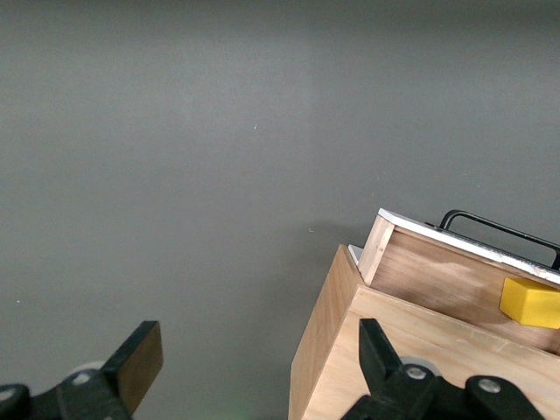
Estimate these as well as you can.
Q: Project the fingertip-to-small bright yellow cube at (529, 302) vector onto the approach axis: how long is it? Round it.
A: 23 centimeters
Q: how far in front of the tool tip is the light wooden box at (430, 284), along the approach
Round it.
A: 29 centimeters
Q: Which direction, left or right, aligns the end effector with the light wooden box at (430, 284)?
A: right
Q: Looking at the image, how far left or right of the fingertips is the small bright yellow cube at (529, 302)? Round it.
A: right: 30 centimeters
